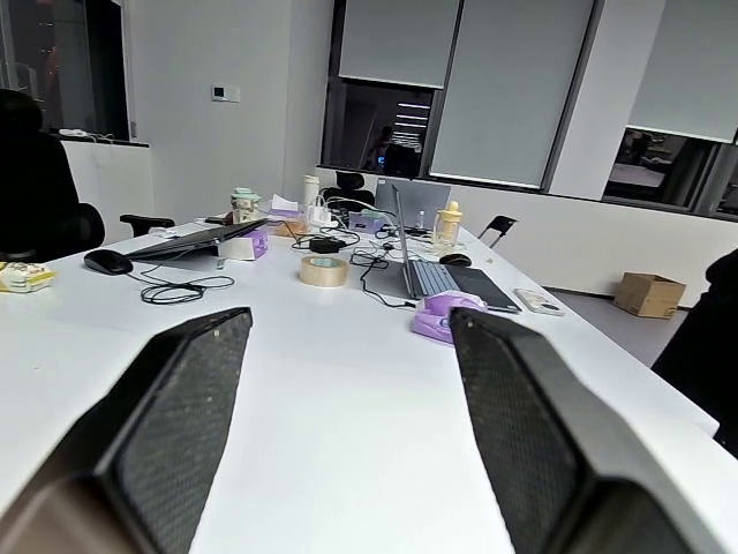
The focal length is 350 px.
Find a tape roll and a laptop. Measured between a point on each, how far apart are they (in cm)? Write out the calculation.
Tape roll: at (318, 270), depth ≈ 76.6 cm
Laptop: at (427, 277), depth ≈ 88.4 cm
Difference across the image ≈ 26.1 cm
Depth difference = 88.4 - 76.6 = 11.8 cm
Straight-line distance = √(difference across the image² + depth difference²) = √(26.1² + 11.8²) = 28.6 cm
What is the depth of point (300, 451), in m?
0.332
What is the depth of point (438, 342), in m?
0.589
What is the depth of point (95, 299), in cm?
58.2
